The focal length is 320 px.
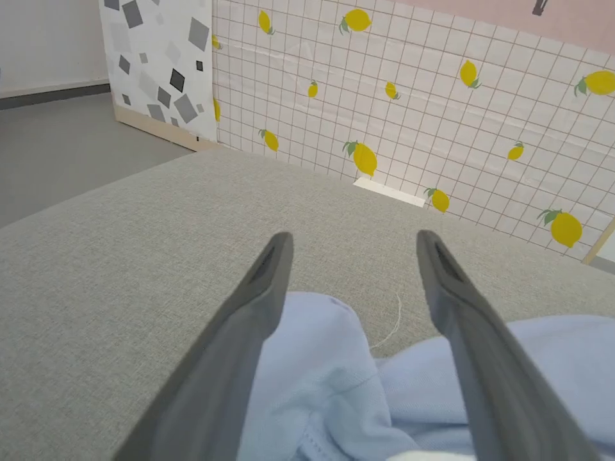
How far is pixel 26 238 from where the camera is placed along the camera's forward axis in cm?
29.1

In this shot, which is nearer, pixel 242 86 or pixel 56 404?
pixel 56 404

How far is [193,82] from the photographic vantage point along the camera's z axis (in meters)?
1.048

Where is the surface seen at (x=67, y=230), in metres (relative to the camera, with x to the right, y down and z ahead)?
(-0.216, 0.000, 0.304)

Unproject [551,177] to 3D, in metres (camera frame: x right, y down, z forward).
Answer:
(0.575, -0.126, 0.680)

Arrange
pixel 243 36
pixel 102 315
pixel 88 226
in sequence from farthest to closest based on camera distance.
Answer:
1. pixel 243 36
2. pixel 88 226
3. pixel 102 315

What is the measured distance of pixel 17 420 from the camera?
7.14 inches

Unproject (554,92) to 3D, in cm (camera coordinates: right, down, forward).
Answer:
(52.7, -29.7, 60.6)

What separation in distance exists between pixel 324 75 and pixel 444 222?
2.054 ft

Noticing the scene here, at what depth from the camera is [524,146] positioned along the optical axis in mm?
681

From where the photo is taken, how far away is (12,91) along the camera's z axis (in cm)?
131.3

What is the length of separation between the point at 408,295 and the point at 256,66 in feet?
2.871

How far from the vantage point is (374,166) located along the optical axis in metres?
0.891

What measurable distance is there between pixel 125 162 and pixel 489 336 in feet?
4.070

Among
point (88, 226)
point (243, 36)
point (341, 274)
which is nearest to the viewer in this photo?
point (341, 274)

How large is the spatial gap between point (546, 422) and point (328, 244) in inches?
10.48

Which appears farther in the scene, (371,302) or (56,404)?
(371,302)

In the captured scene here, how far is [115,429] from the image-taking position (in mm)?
181

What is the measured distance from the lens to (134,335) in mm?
224

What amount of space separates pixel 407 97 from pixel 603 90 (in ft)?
1.343

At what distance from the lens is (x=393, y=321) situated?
0.798ft

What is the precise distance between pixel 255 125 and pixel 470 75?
638mm

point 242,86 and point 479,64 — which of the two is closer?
point 479,64
